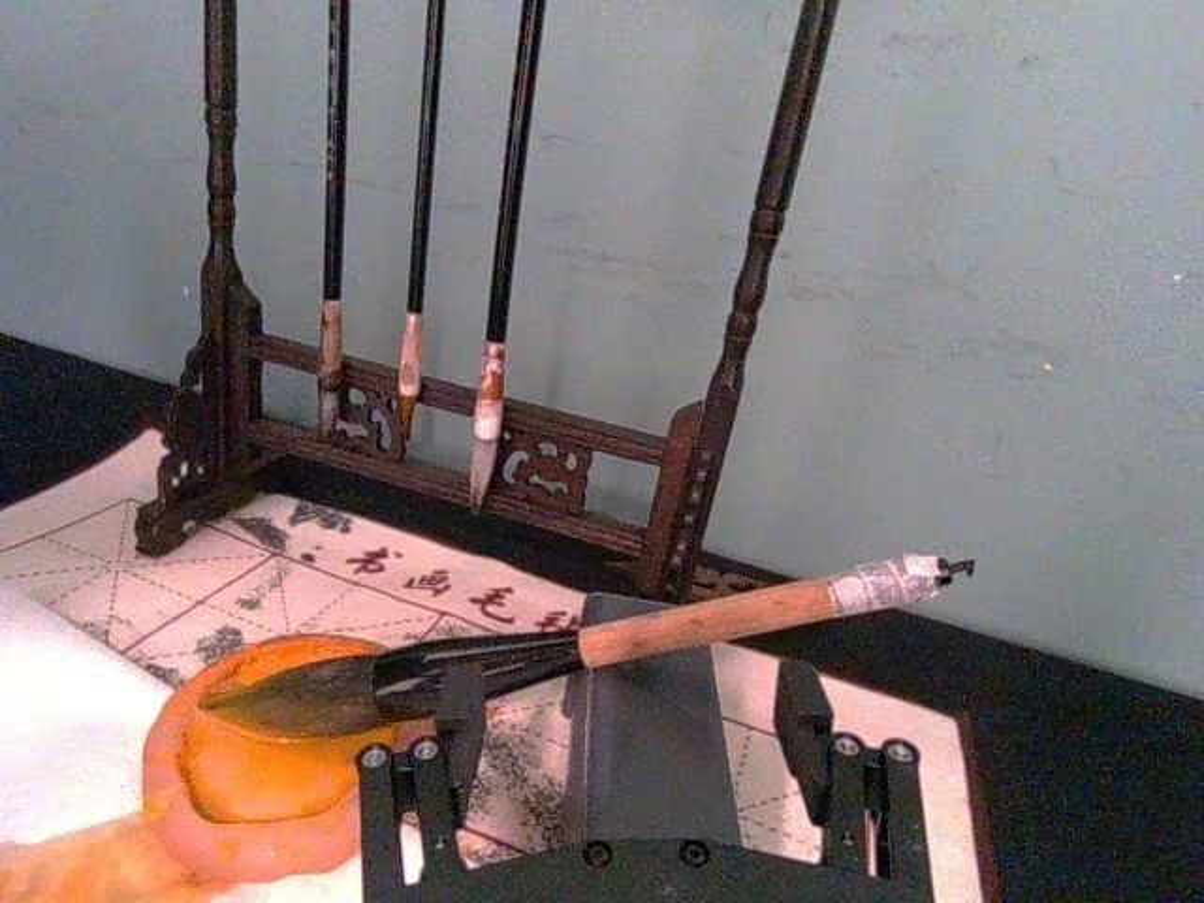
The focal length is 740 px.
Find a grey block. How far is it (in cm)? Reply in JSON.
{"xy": [649, 776], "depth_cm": 21.1}
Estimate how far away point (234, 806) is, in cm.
23.3
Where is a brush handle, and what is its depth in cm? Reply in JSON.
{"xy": [885, 584], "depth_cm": 22.2}
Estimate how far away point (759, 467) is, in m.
0.442
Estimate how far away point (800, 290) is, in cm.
39.9
